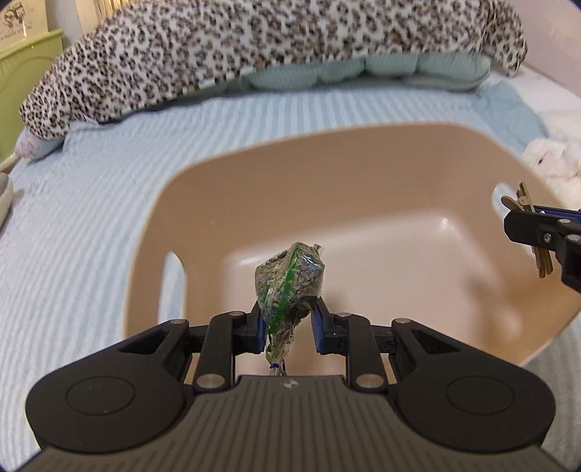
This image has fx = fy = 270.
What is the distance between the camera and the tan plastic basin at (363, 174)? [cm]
23.6 centimeters
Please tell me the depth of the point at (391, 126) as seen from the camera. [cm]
20.9 centimeters
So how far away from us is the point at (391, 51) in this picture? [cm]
47.7 centimeters
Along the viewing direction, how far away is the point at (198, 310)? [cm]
19.7 centimeters
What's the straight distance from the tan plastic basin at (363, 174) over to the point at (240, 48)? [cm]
47.1 centimeters
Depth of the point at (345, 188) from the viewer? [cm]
24.4 centimeters
